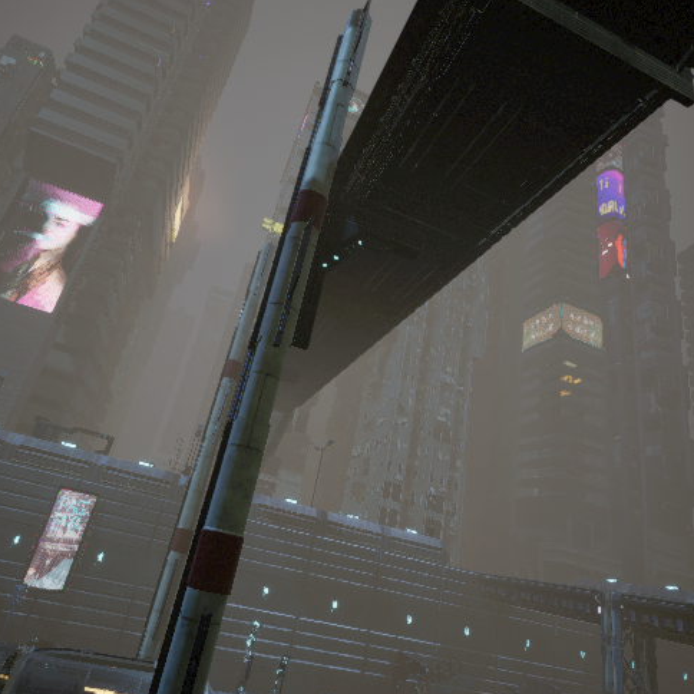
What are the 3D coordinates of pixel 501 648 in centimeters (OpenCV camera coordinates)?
(1306, 2596, 3876)

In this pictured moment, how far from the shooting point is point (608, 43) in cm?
940

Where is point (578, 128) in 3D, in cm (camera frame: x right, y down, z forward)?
(516, -488, 1114)

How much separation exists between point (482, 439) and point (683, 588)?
104 feet

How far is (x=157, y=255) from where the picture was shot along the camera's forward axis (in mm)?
70206

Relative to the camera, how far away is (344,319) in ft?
68.0

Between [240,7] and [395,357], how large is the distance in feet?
197

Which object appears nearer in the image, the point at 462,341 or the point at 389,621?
the point at 389,621

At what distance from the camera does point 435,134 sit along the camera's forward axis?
11.8 metres

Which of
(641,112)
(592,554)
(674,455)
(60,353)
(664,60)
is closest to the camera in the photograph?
(664,60)

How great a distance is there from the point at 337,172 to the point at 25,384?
42520 millimetres

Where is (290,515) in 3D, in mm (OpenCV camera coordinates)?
(-4725, 13819, 36290)

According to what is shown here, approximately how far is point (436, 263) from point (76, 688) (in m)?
20.3

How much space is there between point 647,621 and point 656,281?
67962mm

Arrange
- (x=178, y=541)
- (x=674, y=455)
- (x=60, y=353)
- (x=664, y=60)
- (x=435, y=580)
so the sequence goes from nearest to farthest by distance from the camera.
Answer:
(x=664, y=60), (x=178, y=541), (x=435, y=580), (x=60, y=353), (x=674, y=455)

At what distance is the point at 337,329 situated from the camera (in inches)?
853

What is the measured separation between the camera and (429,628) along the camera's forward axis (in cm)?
3703

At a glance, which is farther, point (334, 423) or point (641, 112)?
point (334, 423)

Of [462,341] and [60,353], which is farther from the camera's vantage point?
[462,341]

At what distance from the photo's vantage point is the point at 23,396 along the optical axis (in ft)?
140

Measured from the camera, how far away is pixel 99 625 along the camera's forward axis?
94.0 ft

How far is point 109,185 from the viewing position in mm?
50660

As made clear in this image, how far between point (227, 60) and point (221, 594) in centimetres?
8762
